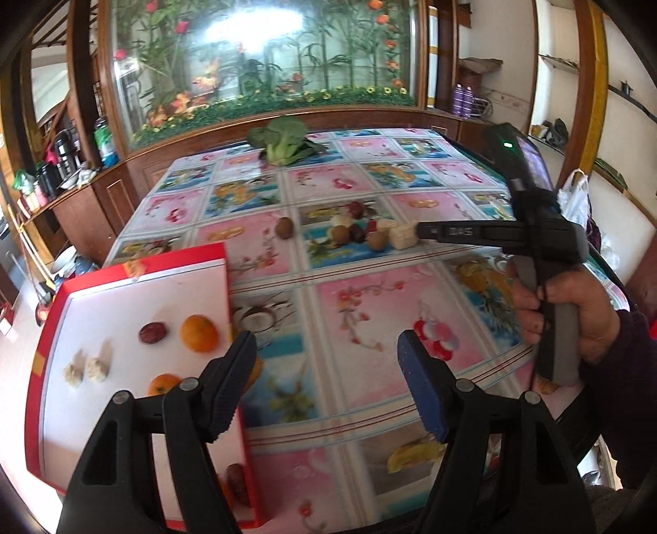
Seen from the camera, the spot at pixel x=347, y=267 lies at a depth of 0.260 metres.
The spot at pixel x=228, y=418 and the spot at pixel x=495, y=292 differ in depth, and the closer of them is the spot at pixel x=228, y=418.
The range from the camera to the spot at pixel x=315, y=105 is 1.144 metres.
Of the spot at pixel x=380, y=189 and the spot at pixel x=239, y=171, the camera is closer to the spot at pixel x=380, y=189.
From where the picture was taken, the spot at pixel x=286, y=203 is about 0.357 metres away.
